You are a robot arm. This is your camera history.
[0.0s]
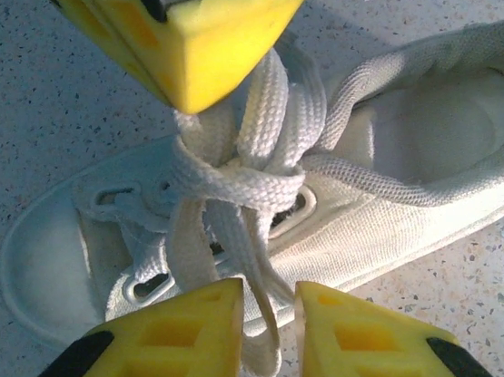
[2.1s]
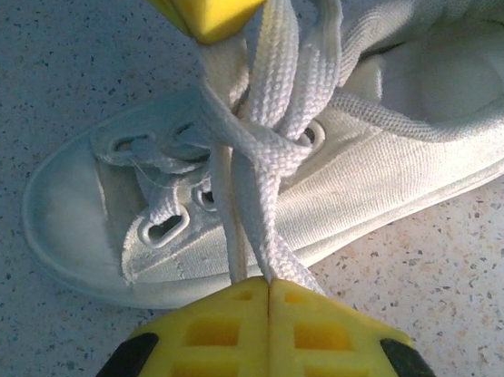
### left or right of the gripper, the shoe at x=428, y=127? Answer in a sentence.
It's right for the shoe at x=428, y=127.

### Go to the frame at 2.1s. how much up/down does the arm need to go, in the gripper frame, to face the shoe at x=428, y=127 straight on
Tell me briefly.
Target offset 1.5 inches up.

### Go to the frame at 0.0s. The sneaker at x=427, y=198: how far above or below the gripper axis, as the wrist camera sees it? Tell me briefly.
0.9 inches up in the tool frame.

